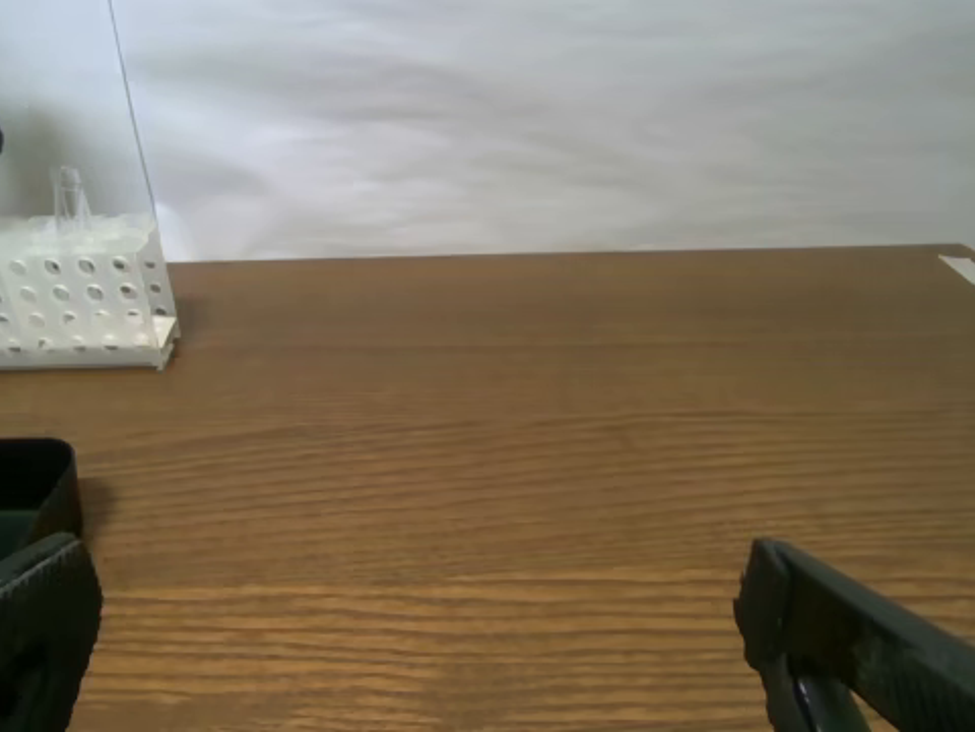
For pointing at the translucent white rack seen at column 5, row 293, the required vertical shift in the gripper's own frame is down.
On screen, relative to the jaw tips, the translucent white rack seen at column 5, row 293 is higher.
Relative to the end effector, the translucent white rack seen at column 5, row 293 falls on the left.
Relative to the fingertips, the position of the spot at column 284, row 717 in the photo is lower.
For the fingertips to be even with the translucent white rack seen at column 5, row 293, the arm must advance 0.336 m.
